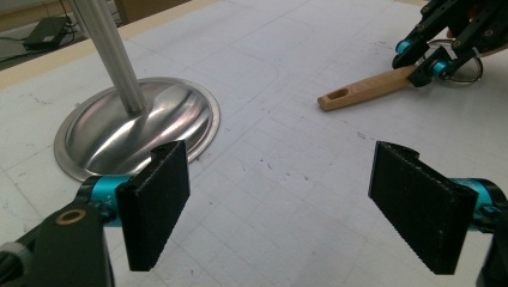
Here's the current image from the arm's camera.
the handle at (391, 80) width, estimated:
2.1 cm.
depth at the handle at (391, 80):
27.0 cm.
